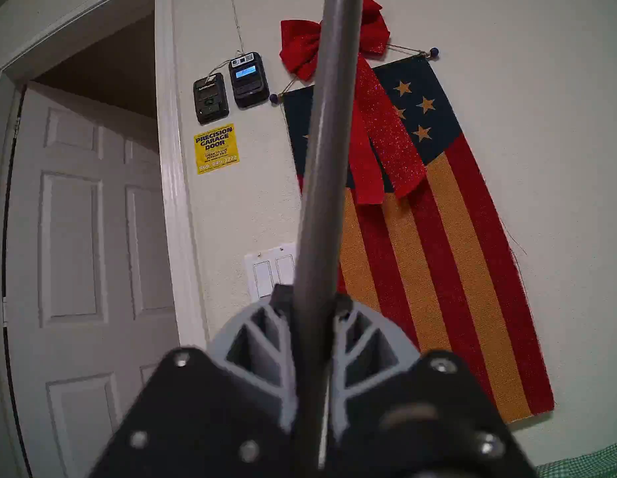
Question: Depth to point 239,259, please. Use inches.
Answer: Estimated at 7 in.

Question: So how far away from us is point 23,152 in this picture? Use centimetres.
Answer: Maybe 22 cm.

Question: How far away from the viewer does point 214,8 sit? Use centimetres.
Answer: 22 cm from the camera.

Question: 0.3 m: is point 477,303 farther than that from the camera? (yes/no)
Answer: No

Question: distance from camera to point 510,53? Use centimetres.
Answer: 17 cm.

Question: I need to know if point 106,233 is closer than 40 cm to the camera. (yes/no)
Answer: Yes

